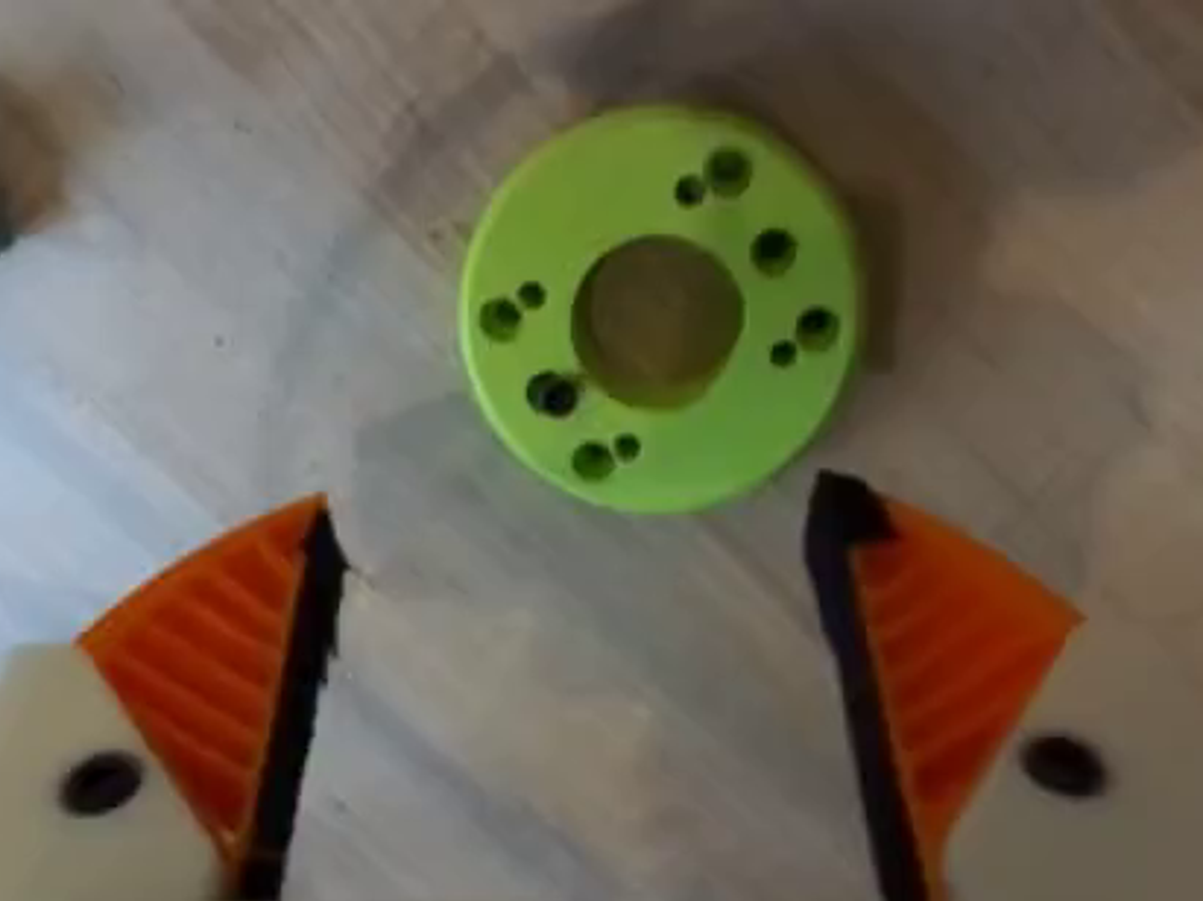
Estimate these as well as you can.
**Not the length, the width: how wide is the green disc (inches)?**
3.5

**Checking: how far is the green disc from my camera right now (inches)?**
9.1

